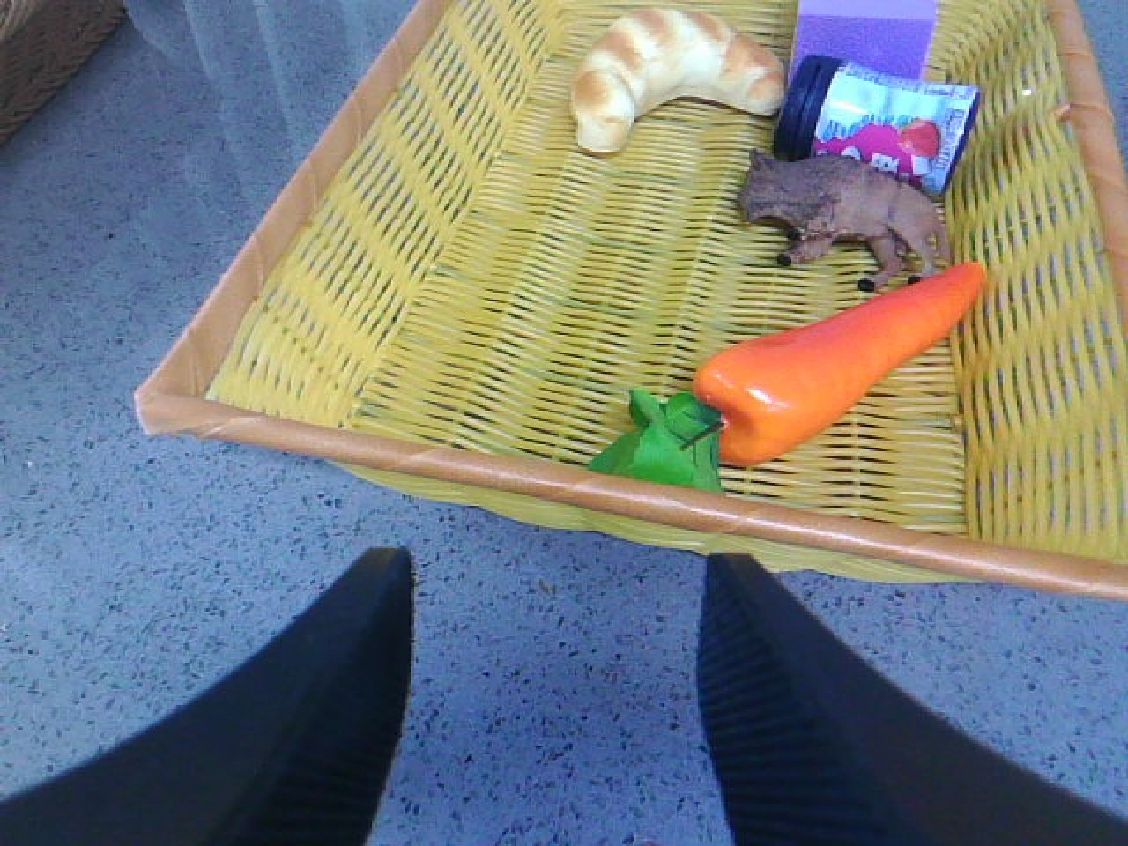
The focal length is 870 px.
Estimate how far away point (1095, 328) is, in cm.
27.6
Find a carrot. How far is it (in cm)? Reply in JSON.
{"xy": [781, 386], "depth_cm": 28.7}
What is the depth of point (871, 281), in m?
0.360
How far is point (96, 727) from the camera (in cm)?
26.5
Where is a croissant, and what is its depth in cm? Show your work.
Location: (656, 57)
Opposite edges: (571, 93), (763, 47)
Size in pixels = √((763 - 571)² + (93 - 47)²) = 197 px
Real size ≈ 10.0 cm
Distance = focal length × real size / size in pixels = 870 × 10.0 / 197 = 44.2 cm
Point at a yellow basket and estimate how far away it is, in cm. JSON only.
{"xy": [441, 316], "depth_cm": 35.5}
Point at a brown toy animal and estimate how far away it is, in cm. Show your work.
Location: (832, 198)
Opposite edges: (742, 189), (949, 252)
Size in pixels = √((949 - 742)² + (252 - 189)²) = 216 px
Real size ≈ 9.0 cm
Distance = focal length × real size / size in pixels = 870 × 9.0 / 216 = 36.2 cm
